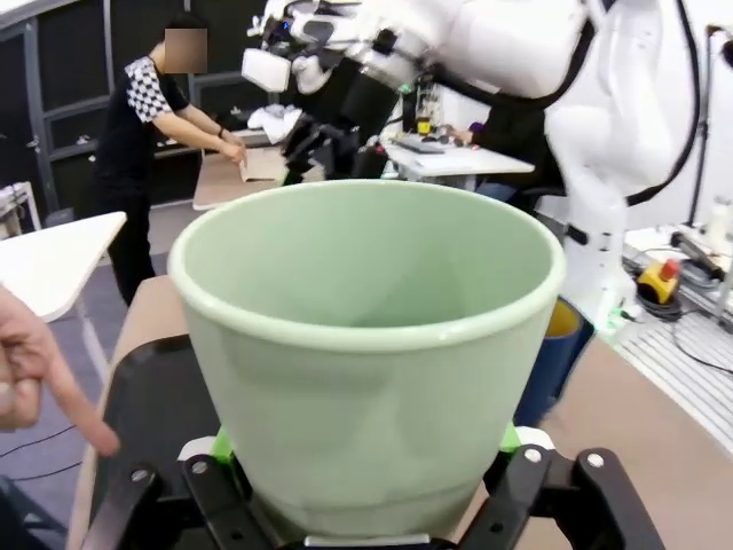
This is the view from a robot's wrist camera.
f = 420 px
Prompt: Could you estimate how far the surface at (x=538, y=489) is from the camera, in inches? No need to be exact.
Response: ~3 in

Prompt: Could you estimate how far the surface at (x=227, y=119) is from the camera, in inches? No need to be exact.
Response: ~147 in

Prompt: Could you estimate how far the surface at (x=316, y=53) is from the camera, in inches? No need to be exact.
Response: ~13 in

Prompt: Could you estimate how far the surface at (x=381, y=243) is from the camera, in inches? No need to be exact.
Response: ~5 in

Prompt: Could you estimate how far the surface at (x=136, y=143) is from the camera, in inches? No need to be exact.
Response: ~60 in

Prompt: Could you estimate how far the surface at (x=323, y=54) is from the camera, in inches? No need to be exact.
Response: ~13 in

